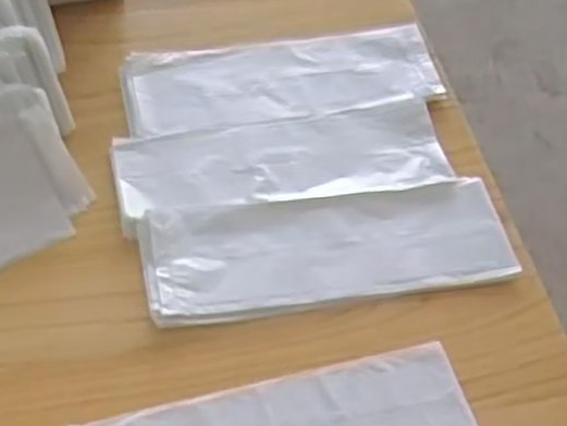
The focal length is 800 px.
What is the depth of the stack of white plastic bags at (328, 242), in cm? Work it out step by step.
Endpoints: (143, 271), (506, 233)
Physical size ≈ 25.9 cm
Size in the image = √((506 − 143)² + (271 − 233)²) = 365 px
Depth = focal length × physical size / size in the image = 800 × 25.9 / 365 = 56.8 cm
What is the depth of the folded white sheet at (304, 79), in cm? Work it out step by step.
Endpoints: (123, 100), (432, 59)
Physical size ≈ 25.6 cm
Size in the image = √((432 − 123)² + (100 − 59)²) = 312 px
Depth = focal length × physical size / size in the image = 800 × 25.6 / 312 = 65.6 cm
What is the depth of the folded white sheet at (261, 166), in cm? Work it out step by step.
Endpoints: (115, 188), (434, 131)
Physical size ≈ 24.8 cm
Size in the image = √((434 − 115)² + (188 − 131)²) = 324 px
Depth = focal length × physical size / size in the image = 800 × 24.8 / 324 = 61.2 cm
